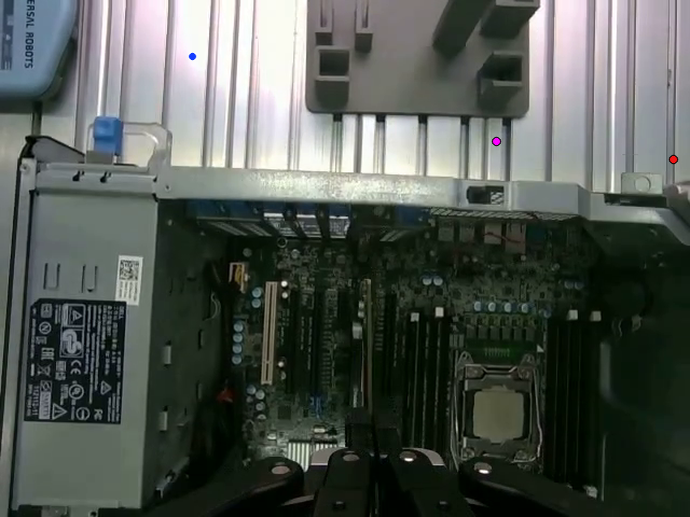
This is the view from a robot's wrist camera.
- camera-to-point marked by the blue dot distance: 16 inches
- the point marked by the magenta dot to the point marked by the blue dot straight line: 12 inches
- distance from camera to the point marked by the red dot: 16 inches
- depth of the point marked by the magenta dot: 16 inches
